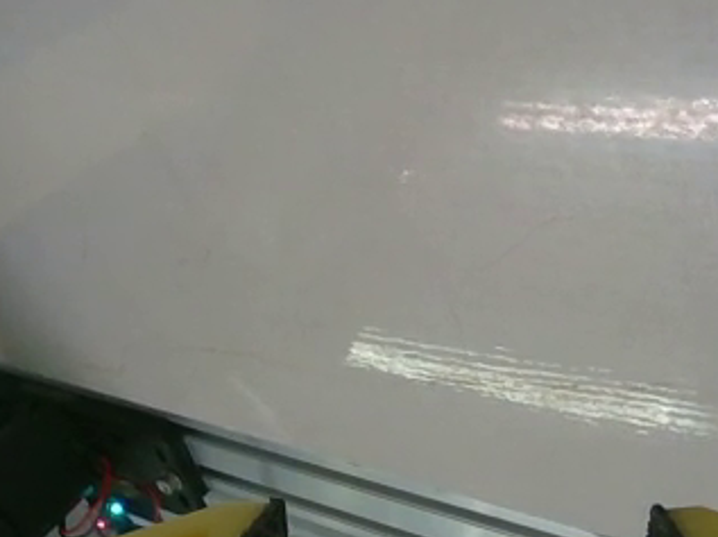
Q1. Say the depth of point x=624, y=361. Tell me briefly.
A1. It's roughly 27.7 cm from the lens.

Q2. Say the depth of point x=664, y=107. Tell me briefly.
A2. It's roughly 21.7 cm from the lens.

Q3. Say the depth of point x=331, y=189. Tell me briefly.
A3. It's roughly 30.4 cm from the lens.

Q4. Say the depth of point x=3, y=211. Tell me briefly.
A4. It's roughly 44.5 cm from the lens.

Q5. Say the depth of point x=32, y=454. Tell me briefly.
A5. It's roughly 51.2 cm from the lens.

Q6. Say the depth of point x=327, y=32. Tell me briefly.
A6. It's roughly 26.5 cm from the lens.

